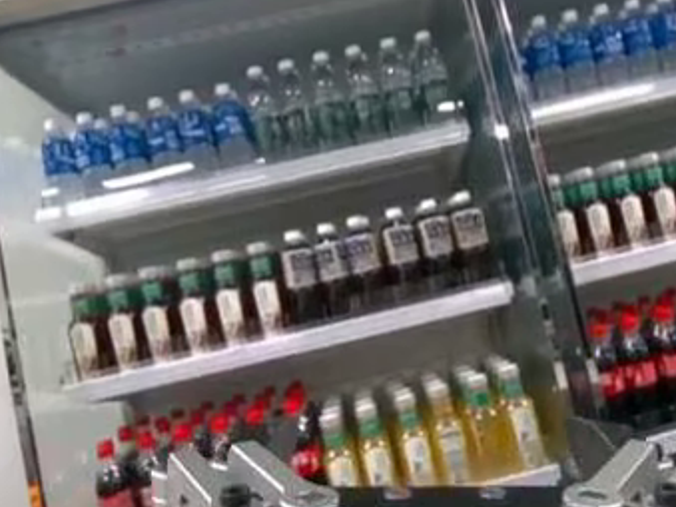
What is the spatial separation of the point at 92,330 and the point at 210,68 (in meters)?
0.606

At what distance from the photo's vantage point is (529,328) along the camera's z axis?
123.3cm

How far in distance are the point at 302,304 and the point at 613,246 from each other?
648 mm

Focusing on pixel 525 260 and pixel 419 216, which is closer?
pixel 525 260

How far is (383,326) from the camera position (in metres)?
1.242

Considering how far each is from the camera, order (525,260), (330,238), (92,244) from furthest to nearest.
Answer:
(92,244)
(330,238)
(525,260)

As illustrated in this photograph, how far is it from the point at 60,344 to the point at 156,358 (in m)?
0.189

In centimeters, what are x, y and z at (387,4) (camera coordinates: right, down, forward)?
(10.8, -52.0, 138.9)

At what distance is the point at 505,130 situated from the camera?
118.5cm

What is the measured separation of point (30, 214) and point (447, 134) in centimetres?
82.6

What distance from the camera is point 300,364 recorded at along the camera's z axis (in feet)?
5.087

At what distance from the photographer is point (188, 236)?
1591 millimetres

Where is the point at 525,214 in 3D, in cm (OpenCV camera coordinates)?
(34.4, -7.1, 118.1)

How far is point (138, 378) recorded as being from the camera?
1262 mm

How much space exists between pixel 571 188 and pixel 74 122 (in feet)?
3.553

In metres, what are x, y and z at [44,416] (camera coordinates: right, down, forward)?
(-0.535, 0.299, 1.246)

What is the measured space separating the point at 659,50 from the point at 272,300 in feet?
3.209

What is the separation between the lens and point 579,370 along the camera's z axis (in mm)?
1133

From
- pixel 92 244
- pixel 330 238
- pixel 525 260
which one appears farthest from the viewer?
pixel 92 244

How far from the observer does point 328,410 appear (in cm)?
130.3

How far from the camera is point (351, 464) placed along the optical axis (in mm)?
1230

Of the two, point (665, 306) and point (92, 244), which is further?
point (92, 244)
